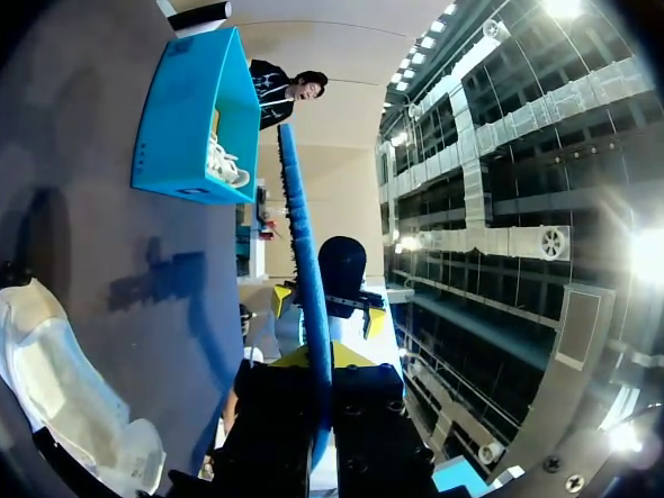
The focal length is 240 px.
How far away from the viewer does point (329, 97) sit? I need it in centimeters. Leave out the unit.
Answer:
209
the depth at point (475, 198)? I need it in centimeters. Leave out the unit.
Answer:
421
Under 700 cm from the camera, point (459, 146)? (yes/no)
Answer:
yes
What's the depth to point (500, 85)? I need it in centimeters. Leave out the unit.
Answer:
296
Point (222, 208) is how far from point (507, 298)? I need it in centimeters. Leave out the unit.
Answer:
499
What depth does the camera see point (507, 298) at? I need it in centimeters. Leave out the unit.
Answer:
371
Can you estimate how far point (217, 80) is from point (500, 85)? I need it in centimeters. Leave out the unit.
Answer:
535
